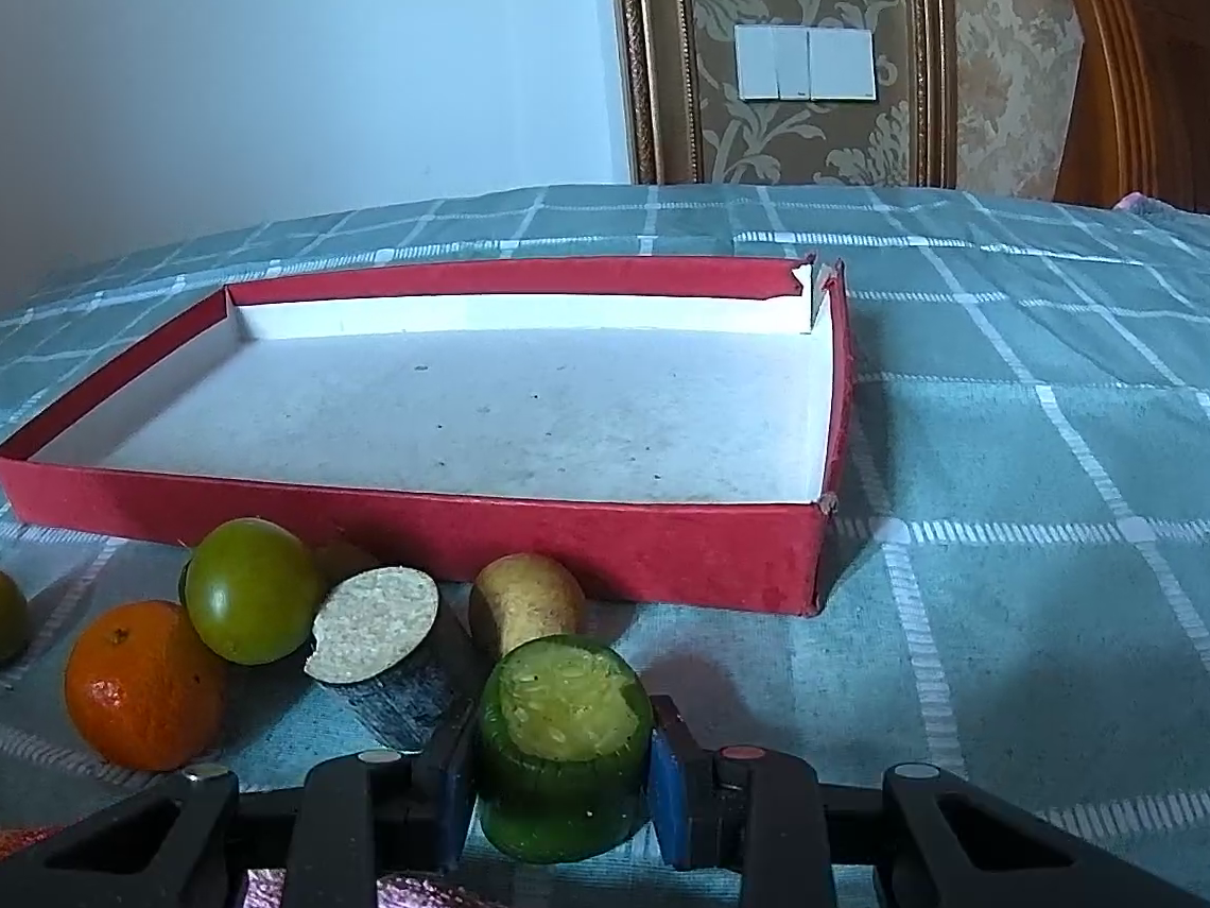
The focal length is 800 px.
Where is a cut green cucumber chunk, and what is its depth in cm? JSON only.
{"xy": [564, 715], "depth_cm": 13.0}
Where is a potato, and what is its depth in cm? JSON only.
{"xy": [522, 600], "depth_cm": 18.7}
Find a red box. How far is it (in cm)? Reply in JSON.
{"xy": [646, 423], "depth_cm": 29.2}
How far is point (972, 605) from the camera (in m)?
0.200
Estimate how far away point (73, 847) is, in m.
0.067
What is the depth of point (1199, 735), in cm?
14.9
